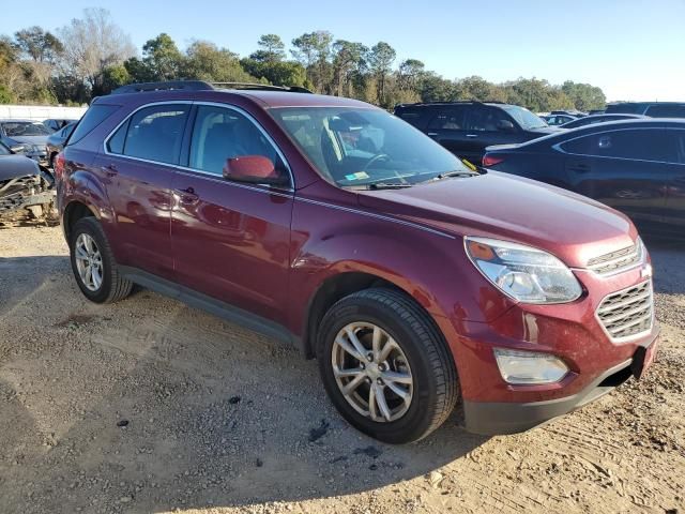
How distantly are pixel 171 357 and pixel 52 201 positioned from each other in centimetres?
574

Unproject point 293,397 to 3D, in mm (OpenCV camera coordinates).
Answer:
(-298, 862, 3426)

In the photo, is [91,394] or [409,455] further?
[91,394]

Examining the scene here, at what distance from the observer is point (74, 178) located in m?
4.85

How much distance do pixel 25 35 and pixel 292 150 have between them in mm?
86300

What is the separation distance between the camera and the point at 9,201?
7.91m

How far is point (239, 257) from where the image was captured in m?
3.46

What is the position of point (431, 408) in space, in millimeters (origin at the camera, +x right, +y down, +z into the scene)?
(425, 720, 2660)

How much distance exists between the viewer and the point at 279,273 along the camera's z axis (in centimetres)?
326

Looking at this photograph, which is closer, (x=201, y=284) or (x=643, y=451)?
(x=643, y=451)

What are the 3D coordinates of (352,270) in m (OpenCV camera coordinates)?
(0.05, 0.07, 2.89)

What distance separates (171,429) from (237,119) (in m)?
1.95

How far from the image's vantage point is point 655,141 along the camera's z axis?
681cm

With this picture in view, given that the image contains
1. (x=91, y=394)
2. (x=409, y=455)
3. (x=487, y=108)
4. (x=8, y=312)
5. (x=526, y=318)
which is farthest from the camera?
(x=487, y=108)

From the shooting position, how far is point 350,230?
9.55 feet

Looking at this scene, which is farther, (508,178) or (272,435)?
(508,178)

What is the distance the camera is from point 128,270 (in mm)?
4484

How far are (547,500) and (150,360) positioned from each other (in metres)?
2.68

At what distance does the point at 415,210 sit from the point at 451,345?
0.70 m

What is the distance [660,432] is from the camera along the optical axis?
3.04 m

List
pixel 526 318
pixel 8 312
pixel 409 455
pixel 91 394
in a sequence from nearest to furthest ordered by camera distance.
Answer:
pixel 526 318 → pixel 409 455 → pixel 91 394 → pixel 8 312

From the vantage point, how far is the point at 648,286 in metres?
2.94

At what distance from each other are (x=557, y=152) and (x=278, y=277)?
535cm
